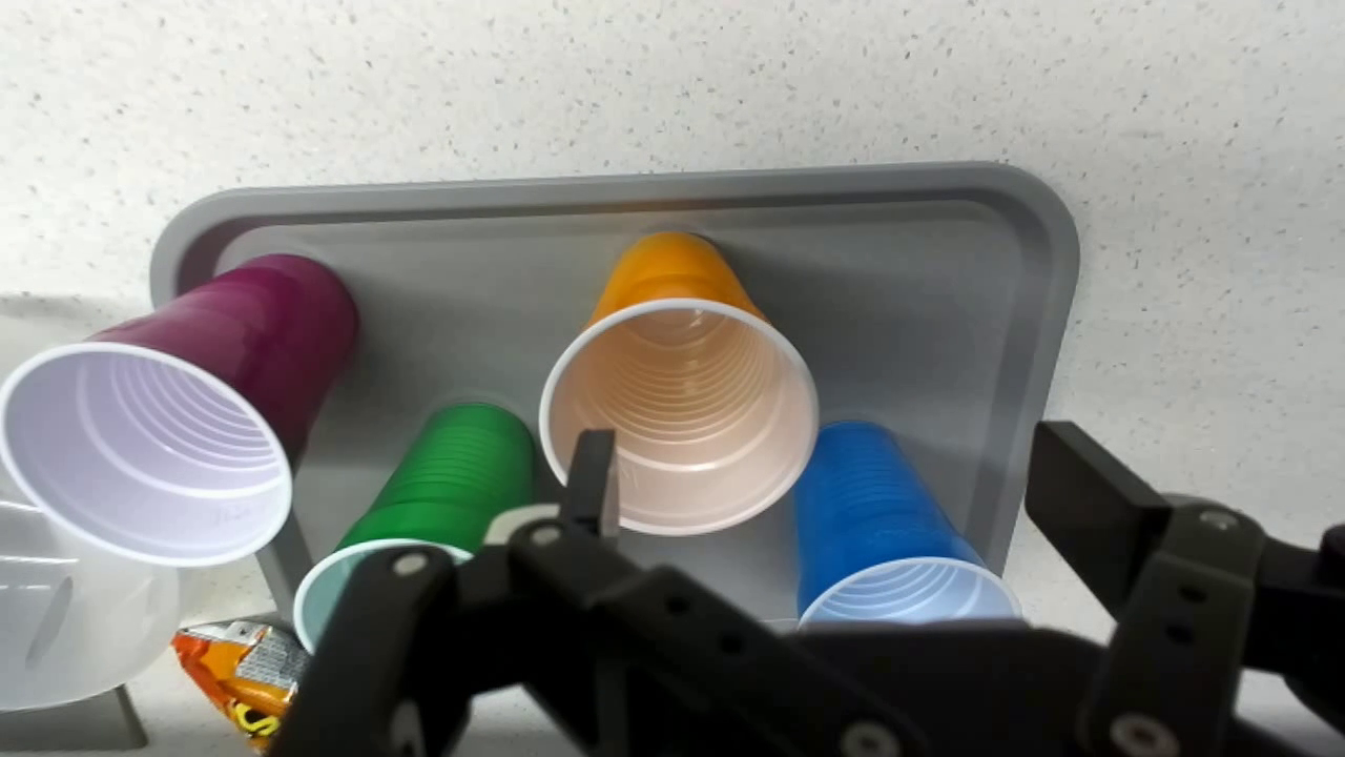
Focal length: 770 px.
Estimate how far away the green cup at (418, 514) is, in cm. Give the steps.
Real span ≈ 13.6 cm
Endpoints: (294, 624), (522, 423)
Span in pixels = √((522 - 294)² + (624 - 423)²) = 304 px
Depth = focal length × real span / span in pixels = 770 × 13.6 / 304 = 34.4 cm
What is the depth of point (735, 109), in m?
0.322
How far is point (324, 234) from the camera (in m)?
0.341
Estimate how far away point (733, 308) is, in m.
0.233
